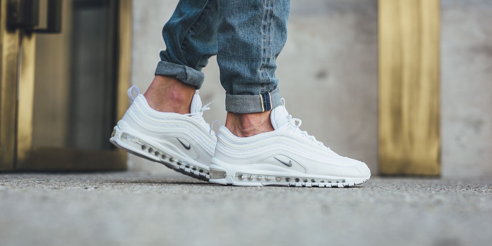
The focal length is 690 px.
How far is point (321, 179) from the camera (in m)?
1.287
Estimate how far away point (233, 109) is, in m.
1.286
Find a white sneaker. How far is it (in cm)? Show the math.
Location: (281, 159)
Endpoints: (215, 151), (367, 166)
Apparent size = √((367 - 215)² + (166 - 151)²) = 153 px
Physical size ≈ 28.6 cm
Depth = focal length · physical size / apparent size = 690 · 28.6 / 153 = 129.0 cm
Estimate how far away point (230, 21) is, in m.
1.249
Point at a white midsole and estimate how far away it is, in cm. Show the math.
Location: (268, 171)
Endpoints: (211, 167), (366, 179)
Apparent size = √((366 - 211)² + (179 - 167)²) = 155 px
Physical size ≈ 29.0 cm
Depth = focal length · physical size / apparent size = 690 · 29.0 / 155 = 129.1 cm
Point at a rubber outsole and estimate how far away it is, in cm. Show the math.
Location: (275, 176)
Endpoints: (210, 172), (366, 181)
Apparent size = √((366 - 210)² + (181 - 172)²) = 156 px
Physical size ≈ 29.3 cm
Depth = focal length · physical size / apparent size = 690 · 29.3 / 156 = 129.6 cm
